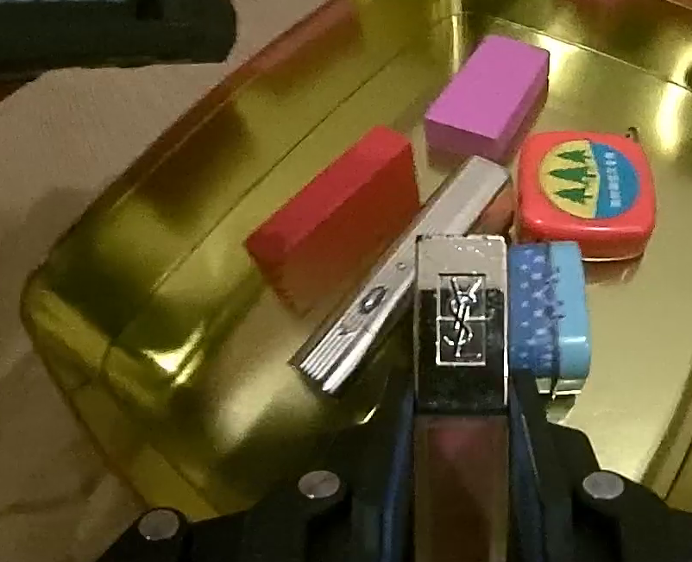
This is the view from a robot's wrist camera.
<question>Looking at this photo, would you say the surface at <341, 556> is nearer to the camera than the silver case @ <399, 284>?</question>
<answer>Yes.</answer>
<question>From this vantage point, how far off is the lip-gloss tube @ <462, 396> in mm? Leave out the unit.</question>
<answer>106</answer>
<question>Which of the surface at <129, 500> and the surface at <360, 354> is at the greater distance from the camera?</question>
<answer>surface at <129, 500></answer>
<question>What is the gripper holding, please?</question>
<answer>A tube with a YSL logo on its cap.</answer>
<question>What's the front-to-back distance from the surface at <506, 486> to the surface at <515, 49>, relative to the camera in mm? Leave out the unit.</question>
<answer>109</answer>
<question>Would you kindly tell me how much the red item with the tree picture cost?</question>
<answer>Sorry, the photo can't show its price.</answer>
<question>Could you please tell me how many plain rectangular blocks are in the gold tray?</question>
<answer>There are two plain rectangular blocks in the tray.</answer>
